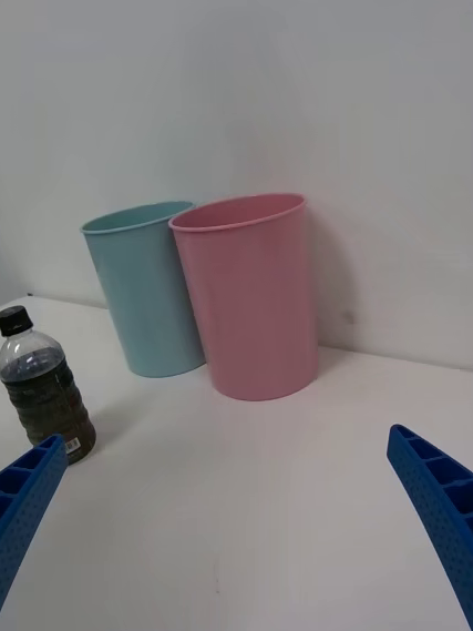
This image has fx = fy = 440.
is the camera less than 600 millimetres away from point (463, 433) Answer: Yep.
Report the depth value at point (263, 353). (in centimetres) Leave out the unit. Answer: 50.6
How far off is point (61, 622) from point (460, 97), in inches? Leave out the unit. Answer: 22.5
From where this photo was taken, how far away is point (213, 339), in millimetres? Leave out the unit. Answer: 524
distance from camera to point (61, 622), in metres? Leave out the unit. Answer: 0.319
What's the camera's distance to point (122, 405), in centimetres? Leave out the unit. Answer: 57.7
